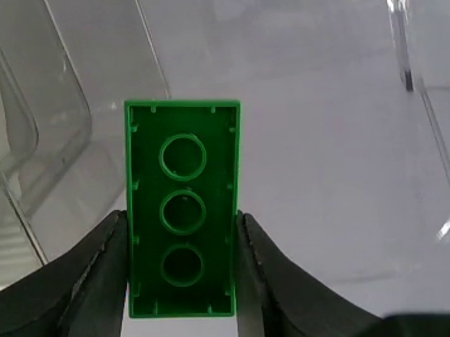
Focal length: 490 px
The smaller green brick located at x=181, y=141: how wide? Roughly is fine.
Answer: 3 cm
